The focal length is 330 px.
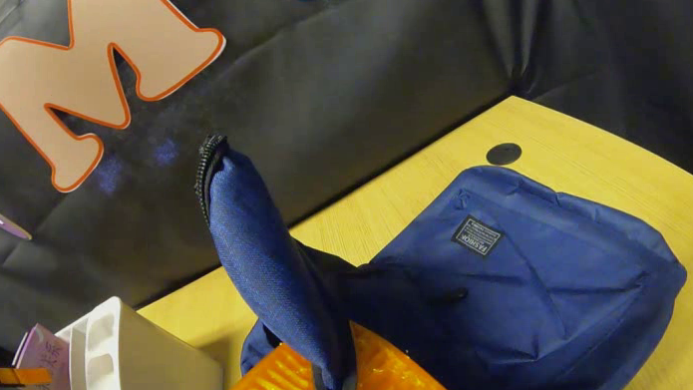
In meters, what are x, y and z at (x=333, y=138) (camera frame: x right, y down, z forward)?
(-0.018, -0.090, 0.437)

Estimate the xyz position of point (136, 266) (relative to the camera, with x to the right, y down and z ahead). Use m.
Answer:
(-0.383, 0.151, 0.474)

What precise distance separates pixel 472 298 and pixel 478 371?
0.067 m

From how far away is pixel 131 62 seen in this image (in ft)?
1.007

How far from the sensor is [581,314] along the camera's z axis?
6.48 inches

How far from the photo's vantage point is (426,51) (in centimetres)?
39.4

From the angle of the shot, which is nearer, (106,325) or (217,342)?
(106,325)

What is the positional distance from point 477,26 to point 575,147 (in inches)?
9.77

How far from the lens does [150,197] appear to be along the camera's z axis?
1.356 feet

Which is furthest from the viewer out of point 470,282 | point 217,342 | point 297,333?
point 217,342

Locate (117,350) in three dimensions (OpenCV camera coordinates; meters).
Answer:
(-0.237, 0.186, 0.227)

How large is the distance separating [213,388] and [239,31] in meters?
0.510

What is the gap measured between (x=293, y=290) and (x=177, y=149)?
377 mm

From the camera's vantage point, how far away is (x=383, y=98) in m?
0.420

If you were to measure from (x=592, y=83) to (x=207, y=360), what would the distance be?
0.791m

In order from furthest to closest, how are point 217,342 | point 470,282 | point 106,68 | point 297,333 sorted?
point 217,342, point 106,68, point 470,282, point 297,333

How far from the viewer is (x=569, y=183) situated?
0.273 meters

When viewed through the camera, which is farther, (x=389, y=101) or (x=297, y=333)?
(x=389, y=101)

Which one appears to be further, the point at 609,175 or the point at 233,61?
the point at 233,61

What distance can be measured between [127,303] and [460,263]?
0.648 m

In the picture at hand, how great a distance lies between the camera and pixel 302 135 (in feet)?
1.387

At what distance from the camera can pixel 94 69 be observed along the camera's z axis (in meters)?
0.290

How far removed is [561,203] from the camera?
240 millimetres
